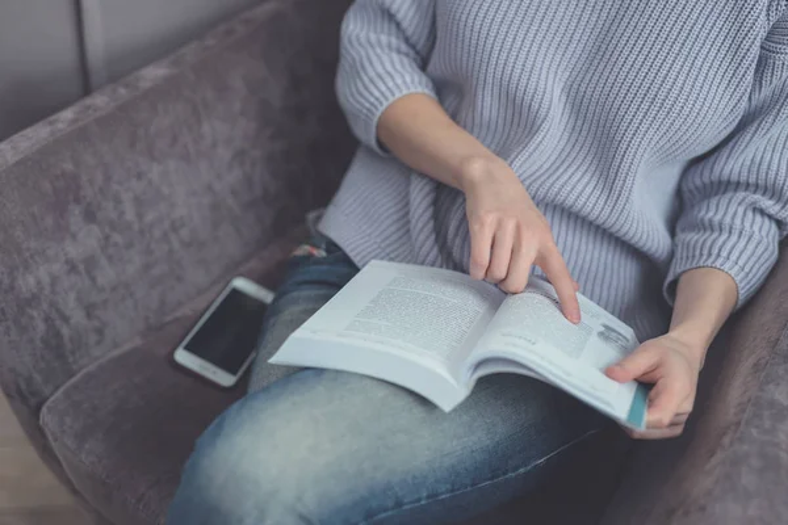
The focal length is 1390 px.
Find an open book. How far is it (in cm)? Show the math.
Location: (465, 337)
Endpoints: (310, 319), (646, 390)
Span in the image = sqrt((646 - 310)^2 + (390 - 319)^2) = 343 px
Actual span ≈ 25.4 cm
Distance = focal length * actual span / span in the image = 1390 * 25.4 / 343 = 102.9 cm
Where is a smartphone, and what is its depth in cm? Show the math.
Location: (226, 334)
Endpoints: (200, 374), (256, 284)
Span in the image = sqrt((256 - 200)^2 + (374 - 284)^2) = 106 px
Actual span ≈ 9.8 cm
Distance = focal length * actual span / span in the image = 1390 * 9.8 / 106 = 128.5 cm
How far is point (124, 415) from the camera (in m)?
1.171
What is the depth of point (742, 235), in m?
1.115
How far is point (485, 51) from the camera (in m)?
1.150
